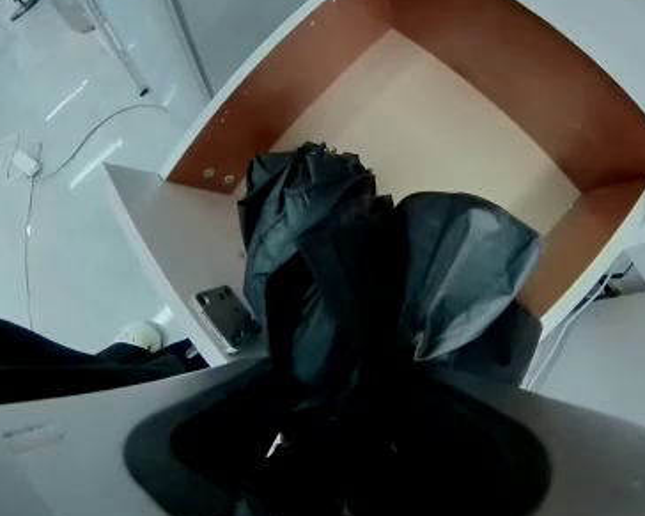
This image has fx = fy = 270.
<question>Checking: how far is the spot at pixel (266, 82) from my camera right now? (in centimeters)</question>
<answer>~20.1 cm.</answer>
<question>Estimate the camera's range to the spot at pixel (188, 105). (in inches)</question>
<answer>~23.7 in.</answer>
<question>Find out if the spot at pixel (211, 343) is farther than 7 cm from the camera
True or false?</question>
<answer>True.</answer>
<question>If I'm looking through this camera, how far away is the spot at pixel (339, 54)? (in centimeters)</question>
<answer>~22.4 cm.</answer>
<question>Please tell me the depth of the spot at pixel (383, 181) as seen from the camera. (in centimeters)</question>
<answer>~25.5 cm.</answer>
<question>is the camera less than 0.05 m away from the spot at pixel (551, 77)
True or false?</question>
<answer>False.</answer>
